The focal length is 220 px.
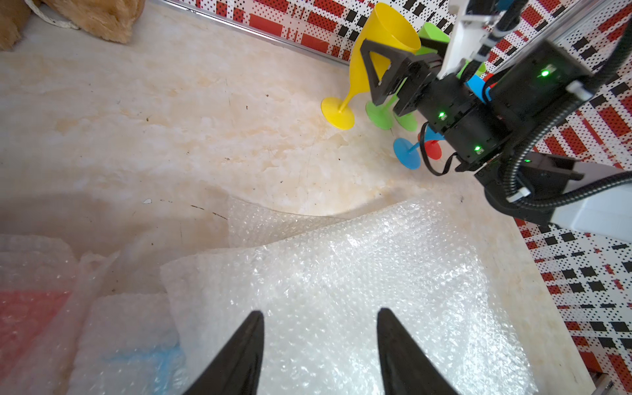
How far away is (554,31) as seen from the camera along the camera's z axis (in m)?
0.564

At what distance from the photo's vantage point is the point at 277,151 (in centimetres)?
33.9

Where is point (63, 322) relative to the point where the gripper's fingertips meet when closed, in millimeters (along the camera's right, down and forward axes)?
(-161, 24, 44)

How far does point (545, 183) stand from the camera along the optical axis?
227 mm

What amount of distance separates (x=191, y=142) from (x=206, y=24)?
23.3 centimetres

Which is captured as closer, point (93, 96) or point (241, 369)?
point (241, 369)

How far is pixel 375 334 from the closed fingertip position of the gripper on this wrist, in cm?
21.0

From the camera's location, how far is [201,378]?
0.061 metres

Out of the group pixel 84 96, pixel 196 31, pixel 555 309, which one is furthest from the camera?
pixel 555 309

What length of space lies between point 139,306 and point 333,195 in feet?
0.854

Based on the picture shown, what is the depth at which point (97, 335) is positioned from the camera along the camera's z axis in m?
0.143

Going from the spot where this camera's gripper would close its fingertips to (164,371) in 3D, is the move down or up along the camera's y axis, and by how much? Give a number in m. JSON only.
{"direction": "down", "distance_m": 0.052}

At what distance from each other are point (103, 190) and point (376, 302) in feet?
1.080

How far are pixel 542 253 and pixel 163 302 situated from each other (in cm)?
84.1

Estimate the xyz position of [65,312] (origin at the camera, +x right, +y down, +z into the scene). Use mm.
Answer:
(-161, 69, 140)

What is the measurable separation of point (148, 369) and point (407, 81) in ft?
1.140

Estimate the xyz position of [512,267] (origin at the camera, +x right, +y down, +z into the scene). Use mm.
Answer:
(434, 151, 497)

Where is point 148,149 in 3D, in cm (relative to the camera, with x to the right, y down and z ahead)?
(-20.0, -5.0, 25.9)

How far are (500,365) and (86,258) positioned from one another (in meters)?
0.499

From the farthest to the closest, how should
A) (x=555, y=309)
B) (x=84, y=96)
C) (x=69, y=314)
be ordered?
(x=555, y=309) → (x=84, y=96) → (x=69, y=314)

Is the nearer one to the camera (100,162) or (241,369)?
(241,369)

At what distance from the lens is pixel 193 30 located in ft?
1.178

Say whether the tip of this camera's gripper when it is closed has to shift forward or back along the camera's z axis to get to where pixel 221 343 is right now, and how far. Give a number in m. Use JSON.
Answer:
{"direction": "forward", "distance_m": 0.061}

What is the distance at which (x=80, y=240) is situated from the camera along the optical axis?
0.203 metres

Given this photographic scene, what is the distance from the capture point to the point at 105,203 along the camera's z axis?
0.728ft

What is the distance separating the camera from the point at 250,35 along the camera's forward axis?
42.1 cm
